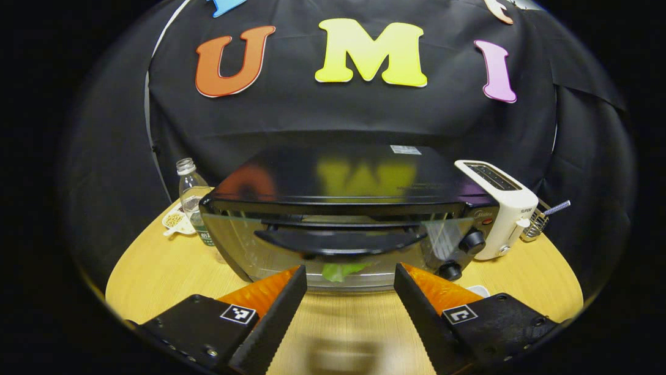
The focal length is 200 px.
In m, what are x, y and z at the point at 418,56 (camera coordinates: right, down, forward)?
(0.242, -0.453, 0.419)

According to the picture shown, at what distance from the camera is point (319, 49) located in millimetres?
430

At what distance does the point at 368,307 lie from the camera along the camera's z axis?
223 mm

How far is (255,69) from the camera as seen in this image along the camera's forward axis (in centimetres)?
45.2

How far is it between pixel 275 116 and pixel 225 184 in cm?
40.2

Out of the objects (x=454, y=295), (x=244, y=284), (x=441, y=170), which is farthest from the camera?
(x=244, y=284)

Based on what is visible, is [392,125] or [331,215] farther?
[392,125]

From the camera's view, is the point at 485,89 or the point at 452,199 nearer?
the point at 452,199

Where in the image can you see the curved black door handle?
[337, 241]

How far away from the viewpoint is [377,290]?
0.772 feet

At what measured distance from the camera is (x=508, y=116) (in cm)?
44.0

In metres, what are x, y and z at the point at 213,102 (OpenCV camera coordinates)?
(-0.396, -0.306, 0.487)

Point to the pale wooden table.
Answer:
(166, 273)

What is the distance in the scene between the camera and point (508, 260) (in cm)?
24.3

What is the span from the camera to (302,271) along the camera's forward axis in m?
0.135

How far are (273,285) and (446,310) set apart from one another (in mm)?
103

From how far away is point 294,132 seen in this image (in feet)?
1.767

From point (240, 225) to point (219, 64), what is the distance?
0.624 m

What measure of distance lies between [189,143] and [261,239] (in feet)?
2.095
